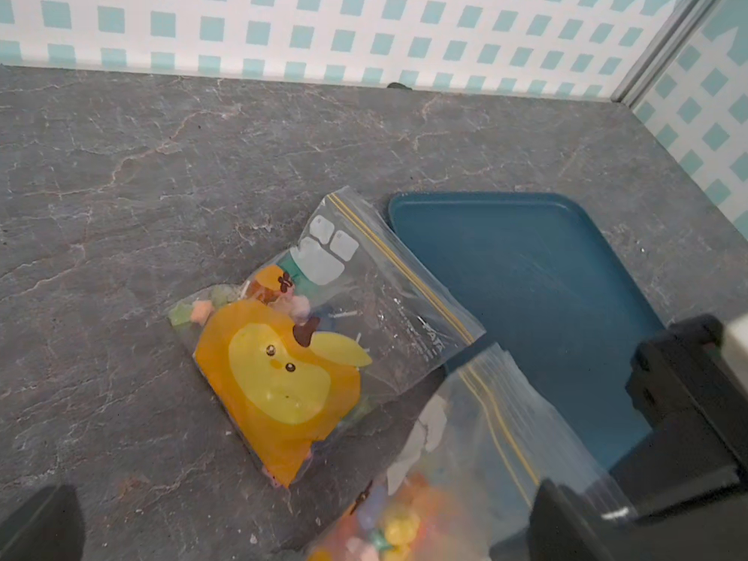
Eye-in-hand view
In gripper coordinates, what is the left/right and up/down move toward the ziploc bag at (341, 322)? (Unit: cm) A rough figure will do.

3 right, 16 down

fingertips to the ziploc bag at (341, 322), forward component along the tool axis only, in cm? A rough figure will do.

27

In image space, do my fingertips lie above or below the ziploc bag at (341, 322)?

below

